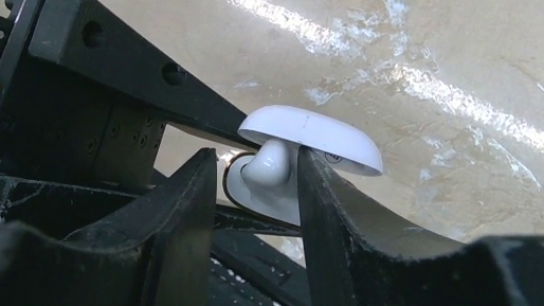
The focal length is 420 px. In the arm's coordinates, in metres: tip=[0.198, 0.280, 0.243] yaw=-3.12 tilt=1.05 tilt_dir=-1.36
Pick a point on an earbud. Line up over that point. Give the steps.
Earbud: at (267, 162)
Where the gripper would land: (255, 157)
Gap right in the picture ≈ 0.007 m
Gap up in the picture ≈ -0.002 m
Picture right, in the arm's axes = (cos(yaw), sin(yaw)) = (cos(-3.12), sin(-3.12)) = (-1.000, -0.022)
Picture up, in the arm's axes = (-sin(yaw), cos(yaw)) = (0.022, -1.000)
Move = gap right * picture right + gap up * picture up = 0.007 * (-1.000, -0.022) + (-0.002) * (0.022, -1.000) = (-0.007, 0.002) m
New position = tip + move = (0.198, 0.280) + (-0.007, 0.002) = (0.191, 0.282) m
Length of the move = sqrt((-0.007)^2 + 0.002^2) = 0.007 m
Lined up before moving (within 0.02 m)? 0.007 < 0.02, so yes
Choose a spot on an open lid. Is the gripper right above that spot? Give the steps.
Open lid: at (321, 138)
Where the gripper would land: (255, 157)
Gap right in the picture ≈ 0.024 m
Gap up in the picture ≈ 0.005 m
Picture right, in the arm's axes = (cos(yaw), sin(yaw)) = (cos(-3.12), sin(-3.12)) = (-1.000, -0.022)
Picture up, in the arm's axes = (-sin(yaw), cos(yaw)) = (0.022, -1.000)
Move = gap right * picture right + gap up * picture up = 0.024 * (-1.000, -0.022) + 0.005 * (0.022, -1.000) = (-0.024, -0.006) m
New position = tip + move = (0.198, 0.280) + (-0.024, -0.006) = (0.174, 0.274) m
Length of the move = sqrt((-0.024)^2 + (-0.006)^2) = 0.025 m
Lined up (within 0.02 m)? 0.025 >= 0.02, so no
